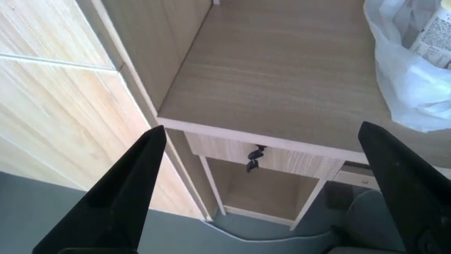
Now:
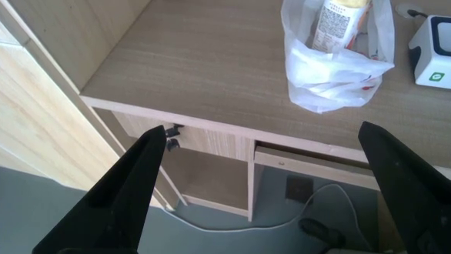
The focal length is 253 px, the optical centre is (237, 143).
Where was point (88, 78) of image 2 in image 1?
[163, 98]
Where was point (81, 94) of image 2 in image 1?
[158, 116]
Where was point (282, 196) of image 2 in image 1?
[323, 206]
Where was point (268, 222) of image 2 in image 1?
[309, 231]
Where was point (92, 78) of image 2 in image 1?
[167, 97]
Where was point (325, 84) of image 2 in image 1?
[443, 103]
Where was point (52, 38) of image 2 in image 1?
[141, 60]
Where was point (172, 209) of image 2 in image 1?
[211, 220]
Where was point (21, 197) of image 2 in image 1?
[54, 210]
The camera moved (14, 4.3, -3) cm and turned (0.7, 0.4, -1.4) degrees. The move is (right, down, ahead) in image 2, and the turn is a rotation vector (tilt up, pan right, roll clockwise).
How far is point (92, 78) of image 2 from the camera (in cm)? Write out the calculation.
In image 1: (167, 97)
Lens distortion: small
With the camera's turn undone = (167, 97) rotated by (-0.7, -0.4, 1.4) degrees = (166, 98)
Parallax in x = 166 − 92 = 74 px
Pixels from centre = 166 − 237 = -71 px
Depth = (focal length × move right − pixels from centre × move ahead) / parallax = (253 × 14 − (-71) × (-3)) / 74 = (3542 − 213) / 74 = 3329 / 74 = 45.0 cm
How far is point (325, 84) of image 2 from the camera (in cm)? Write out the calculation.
In image 1: (443, 103)
Lens distortion: small
With the camera's turn undone = (443, 103) rotated by (-0.7, -0.4, 1.4) degrees = (441, 111)
Parallax in x = 441 − 325 = 116 px
Pixels from centre = 441 − 237 = 204 px
Depth = (focal length × move right − pixels from centre × move ahead) / parallax = (253 × 14 − 204 × (-3)) / 116 = (3542 − (-612)) / 116 = 4154 / 116 = 35.8 cm
